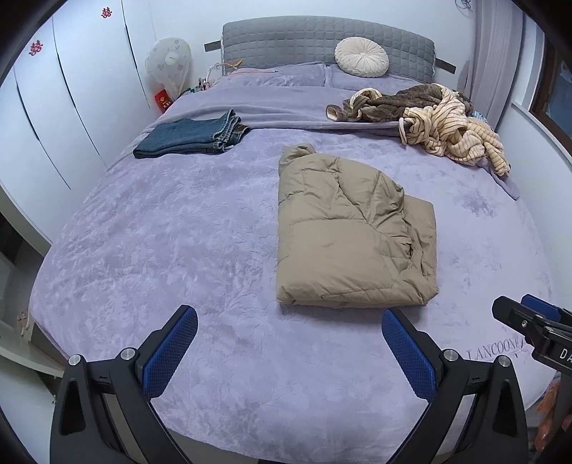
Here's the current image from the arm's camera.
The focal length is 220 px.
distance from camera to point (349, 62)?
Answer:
Somewhere near 104.8 cm.
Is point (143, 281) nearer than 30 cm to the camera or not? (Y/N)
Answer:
N.
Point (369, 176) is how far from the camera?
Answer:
It's about 38.5 cm away.
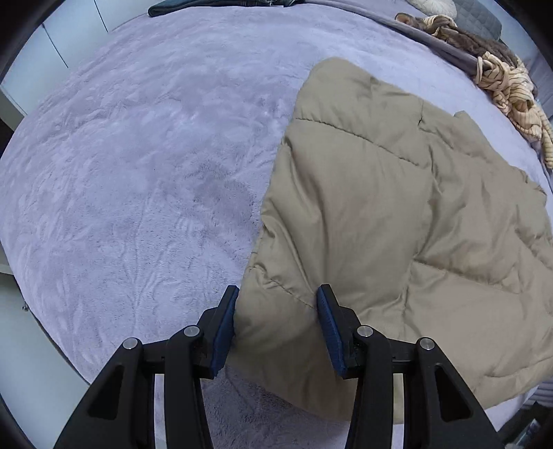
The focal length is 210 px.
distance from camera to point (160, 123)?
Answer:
Somewhere near 17.5 cm.
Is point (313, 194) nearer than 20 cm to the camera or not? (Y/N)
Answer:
Y.
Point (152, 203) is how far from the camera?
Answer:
It's about 14.8 cm away.
